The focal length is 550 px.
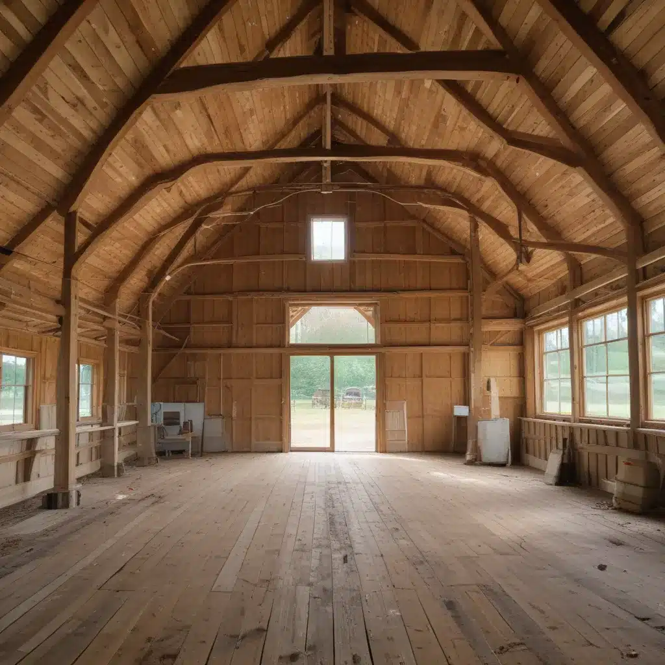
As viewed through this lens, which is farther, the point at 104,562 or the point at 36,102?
the point at 36,102

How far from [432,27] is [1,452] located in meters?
8.20

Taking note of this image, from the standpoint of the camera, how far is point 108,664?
2904 millimetres

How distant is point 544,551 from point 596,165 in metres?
4.69

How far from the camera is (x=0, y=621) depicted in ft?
11.3

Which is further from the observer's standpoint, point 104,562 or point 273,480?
point 273,480

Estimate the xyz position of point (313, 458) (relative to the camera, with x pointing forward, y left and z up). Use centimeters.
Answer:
(1180, 40, -273)

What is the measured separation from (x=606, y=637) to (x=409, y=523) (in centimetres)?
297

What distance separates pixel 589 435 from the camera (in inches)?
348

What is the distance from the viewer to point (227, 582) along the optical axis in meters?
4.16

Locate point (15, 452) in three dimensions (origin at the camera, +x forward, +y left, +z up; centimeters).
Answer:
(790, 458, -173)

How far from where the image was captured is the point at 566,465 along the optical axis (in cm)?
901

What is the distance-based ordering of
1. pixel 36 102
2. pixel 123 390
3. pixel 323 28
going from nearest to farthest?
pixel 36 102
pixel 323 28
pixel 123 390

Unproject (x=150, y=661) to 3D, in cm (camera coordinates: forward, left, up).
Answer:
(294, 98, -177)

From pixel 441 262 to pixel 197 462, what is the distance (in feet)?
23.7

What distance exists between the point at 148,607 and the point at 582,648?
2.72 m

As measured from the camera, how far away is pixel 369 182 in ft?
43.8

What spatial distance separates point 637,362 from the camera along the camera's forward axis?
7.30 metres

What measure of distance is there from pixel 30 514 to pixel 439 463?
24.5ft

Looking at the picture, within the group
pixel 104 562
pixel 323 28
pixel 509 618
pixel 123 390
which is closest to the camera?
pixel 509 618

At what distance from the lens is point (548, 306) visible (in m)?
10.8

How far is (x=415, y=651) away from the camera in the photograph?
303 cm
